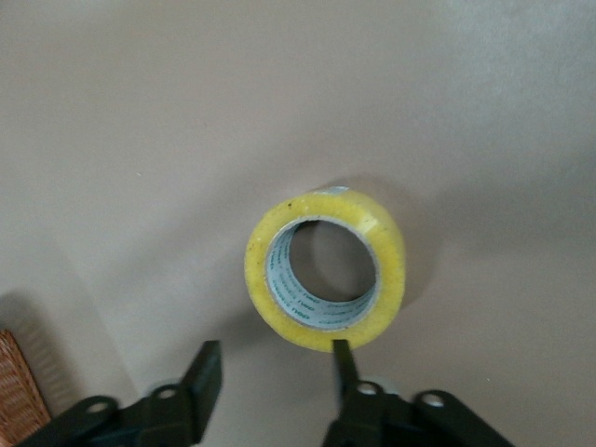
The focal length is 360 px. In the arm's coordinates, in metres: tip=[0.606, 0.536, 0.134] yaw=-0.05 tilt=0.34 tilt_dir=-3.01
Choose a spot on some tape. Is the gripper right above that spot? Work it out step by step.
Tape: pixel (309, 320)
Where the gripper would land: (335, 276)
Gap right in the picture: about -0.008 m
Gap up in the picture: about -0.018 m
Picture right, in the arm's axes = (cos(yaw), sin(yaw)) = (cos(-0.05), sin(-0.05)) = (0.999, -0.050)
Picture up, in the arm's axes = (-sin(yaw), cos(yaw)) = (0.050, 0.999)
Move = gap right * picture right + gap up * picture up = -0.008 * (0.999, -0.050) + (-0.018) * (0.050, 0.999) = (-0.009, -0.018) m
Target = tip + move = (0.606, 0.536) + (-0.009, -0.018) = (0.597, 0.518) m
Distance to move = sqrt((-0.009)^2 + (-0.018)^2) = 0.02012 m
Lined up (within 0.02 m)? 0.02012 >= 0.02, so no
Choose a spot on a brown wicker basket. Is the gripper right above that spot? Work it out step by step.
Brown wicker basket: pixel (30, 419)
Where the gripper would land: (335, 276)
Gap right in the picture: about -0.320 m
Gap up in the picture: about -0.177 m
Picture right, in the arm's axes = (cos(yaw), sin(yaw)) = (cos(-0.05), sin(-0.05)) = (0.999, -0.050)
Picture up, in the arm's axes = (-sin(yaw), cos(yaw)) = (0.050, 0.999)
Move = gap right * picture right + gap up * picture up = -0.320 * (0.999, -0.050) + (-0.177) * (0.050, 0.999) = (-0.329, -0.161) m
Target = tip + move = (0.606, 0.536) + (-0.329, -0.161) = (0.277, 0.375) m
Distance to move = sqrt((-0.329)^2 + (-0.161)^2) = 0.366 m
Lined up (within 0.02 m)? 0.366 >= 0.02, so no
